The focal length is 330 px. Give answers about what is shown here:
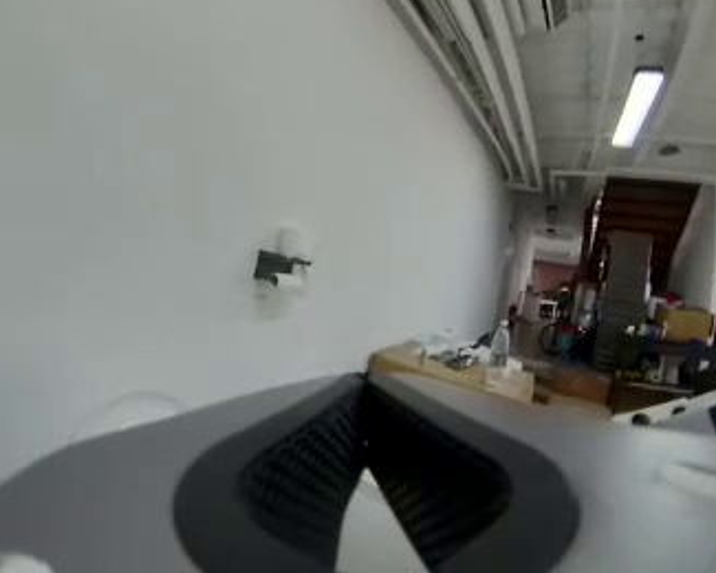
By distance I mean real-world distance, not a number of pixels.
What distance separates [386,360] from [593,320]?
3828mm

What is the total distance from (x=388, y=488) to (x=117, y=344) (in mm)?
886

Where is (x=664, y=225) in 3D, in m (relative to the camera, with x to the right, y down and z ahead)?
(4.172, -0.633, 3.535)

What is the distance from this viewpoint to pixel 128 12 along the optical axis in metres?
0.513

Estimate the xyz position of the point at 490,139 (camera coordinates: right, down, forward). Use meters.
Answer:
(1.364, -1.455, 3.016)

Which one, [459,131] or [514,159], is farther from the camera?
[514,159]

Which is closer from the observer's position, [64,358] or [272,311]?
[64,358]

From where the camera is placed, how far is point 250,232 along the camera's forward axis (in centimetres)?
101.2

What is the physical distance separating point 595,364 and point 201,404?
13.665 ft

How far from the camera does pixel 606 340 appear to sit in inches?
135.78

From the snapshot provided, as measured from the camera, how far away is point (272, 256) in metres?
1.028

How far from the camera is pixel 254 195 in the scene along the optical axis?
38.84 inches

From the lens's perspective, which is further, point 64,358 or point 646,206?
point 646,206

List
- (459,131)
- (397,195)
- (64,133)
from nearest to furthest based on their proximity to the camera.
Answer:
(64,133)
(397,195)
(459,131)

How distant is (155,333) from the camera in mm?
824

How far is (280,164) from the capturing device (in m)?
1.043

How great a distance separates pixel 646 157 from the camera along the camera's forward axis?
2.846 m

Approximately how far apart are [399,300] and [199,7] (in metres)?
1.746

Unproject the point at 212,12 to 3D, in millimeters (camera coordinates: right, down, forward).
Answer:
(-411, -742, 675)

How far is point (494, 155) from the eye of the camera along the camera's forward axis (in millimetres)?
3395

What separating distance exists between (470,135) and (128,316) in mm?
2800

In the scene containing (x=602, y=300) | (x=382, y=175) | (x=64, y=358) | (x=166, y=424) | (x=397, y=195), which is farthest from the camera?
(x=602, y=300)

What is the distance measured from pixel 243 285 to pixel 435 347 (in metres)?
1.420
